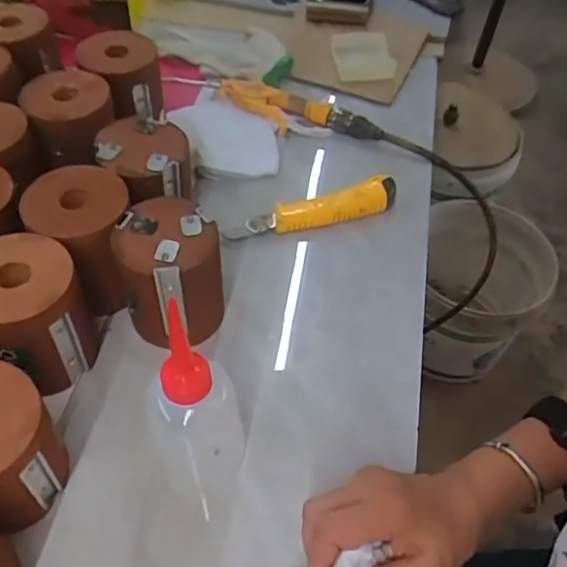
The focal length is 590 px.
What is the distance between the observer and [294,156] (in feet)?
2.173

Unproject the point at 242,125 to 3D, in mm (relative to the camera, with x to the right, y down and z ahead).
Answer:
(-48, -183, 678)

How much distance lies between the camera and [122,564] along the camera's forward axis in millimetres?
386

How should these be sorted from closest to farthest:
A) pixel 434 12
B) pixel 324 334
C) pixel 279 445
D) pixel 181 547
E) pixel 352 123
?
1. pixel 181 547
2. pixel 279 445
3. pixel 324 334
4. pixel 352 123
5. pixel 434 12

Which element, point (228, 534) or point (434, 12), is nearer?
point (228, 534)

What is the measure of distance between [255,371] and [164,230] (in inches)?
5.28

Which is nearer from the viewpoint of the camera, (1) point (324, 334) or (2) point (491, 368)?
(1) point (324, 334)

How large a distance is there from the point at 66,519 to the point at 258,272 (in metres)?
0.256

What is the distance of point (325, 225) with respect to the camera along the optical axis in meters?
0.581

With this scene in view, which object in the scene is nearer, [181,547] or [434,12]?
[181,547]

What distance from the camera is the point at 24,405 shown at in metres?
0.341

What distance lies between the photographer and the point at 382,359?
49.5 cm

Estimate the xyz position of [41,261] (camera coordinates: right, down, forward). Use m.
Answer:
(-0.168, -0.015, 0.407)

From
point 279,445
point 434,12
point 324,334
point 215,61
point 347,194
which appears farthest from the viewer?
point 434,12

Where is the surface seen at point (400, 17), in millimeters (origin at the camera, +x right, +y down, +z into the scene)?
(168, -381, 838)

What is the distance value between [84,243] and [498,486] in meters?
0.328

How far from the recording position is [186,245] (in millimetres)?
435

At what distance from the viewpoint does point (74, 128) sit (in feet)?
1.696

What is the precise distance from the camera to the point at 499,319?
3.628ft

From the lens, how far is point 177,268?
418mm

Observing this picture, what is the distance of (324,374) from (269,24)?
0.593m

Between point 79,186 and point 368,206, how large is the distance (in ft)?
0.915

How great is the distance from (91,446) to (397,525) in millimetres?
227
